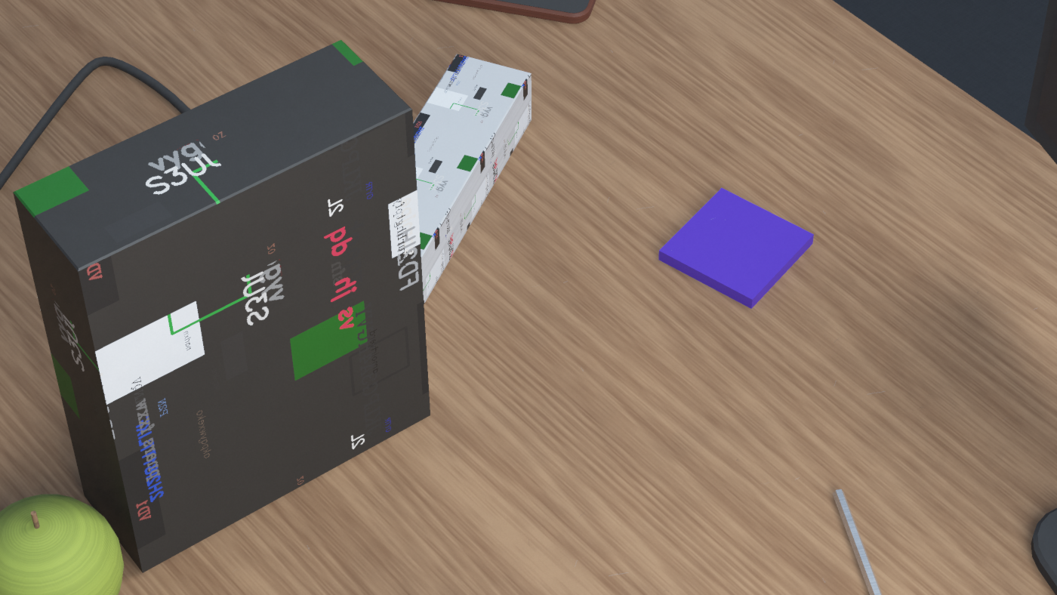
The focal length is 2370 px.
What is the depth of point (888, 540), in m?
1.155
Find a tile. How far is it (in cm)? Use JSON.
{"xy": [736, 248], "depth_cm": 128.0}
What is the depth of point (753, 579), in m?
1.139
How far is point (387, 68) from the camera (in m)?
1.392
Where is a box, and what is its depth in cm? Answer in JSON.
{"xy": [234, 299], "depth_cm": 106.0}
